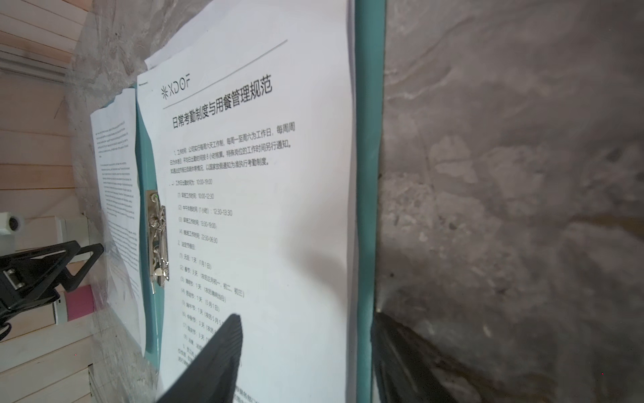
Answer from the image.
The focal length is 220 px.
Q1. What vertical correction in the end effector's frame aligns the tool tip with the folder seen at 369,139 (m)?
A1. 0.066 up

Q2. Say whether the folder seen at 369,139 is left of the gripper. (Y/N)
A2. N.

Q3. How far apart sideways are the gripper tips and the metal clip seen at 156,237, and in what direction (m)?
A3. 0.149 to the left

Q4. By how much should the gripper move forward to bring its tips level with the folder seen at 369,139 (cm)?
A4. 3.2

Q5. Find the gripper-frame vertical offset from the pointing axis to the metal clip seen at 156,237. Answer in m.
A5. 0.049 down

